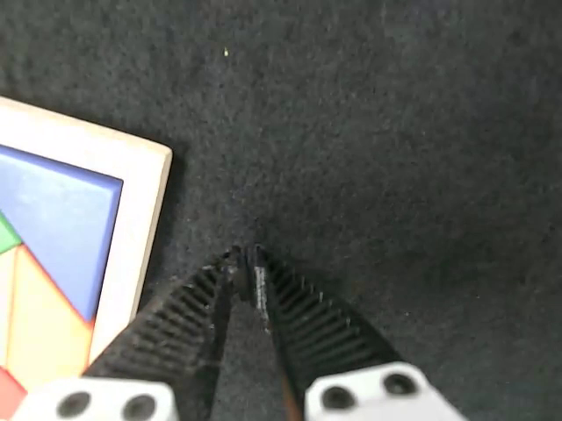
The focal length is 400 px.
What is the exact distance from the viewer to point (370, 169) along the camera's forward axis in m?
0.113

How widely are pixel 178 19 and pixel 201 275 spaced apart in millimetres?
67

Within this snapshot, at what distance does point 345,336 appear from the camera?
0.091m

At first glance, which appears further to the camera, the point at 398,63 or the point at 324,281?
the point at 324,281

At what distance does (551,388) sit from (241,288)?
114 mm

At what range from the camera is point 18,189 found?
11.0cm

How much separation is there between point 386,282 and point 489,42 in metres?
0.072

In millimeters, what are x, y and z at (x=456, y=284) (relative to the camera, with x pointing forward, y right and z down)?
(124, 56, 25)

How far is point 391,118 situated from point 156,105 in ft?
0.209

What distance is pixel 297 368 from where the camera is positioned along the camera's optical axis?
8.4 cm

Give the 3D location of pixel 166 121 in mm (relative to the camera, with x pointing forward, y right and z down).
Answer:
(110, -30, -23)

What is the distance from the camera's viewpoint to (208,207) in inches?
4.66

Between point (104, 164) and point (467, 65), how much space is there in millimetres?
100

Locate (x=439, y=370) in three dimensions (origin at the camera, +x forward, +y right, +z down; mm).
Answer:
(135, 55, 56)

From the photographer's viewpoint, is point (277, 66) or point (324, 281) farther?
point (324, 281)

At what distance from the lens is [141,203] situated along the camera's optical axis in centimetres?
11.3

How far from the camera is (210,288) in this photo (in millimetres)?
107

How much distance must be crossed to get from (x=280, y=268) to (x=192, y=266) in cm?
3.0

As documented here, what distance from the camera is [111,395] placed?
2.91 inches

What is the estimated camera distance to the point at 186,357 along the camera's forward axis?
0.279 ft
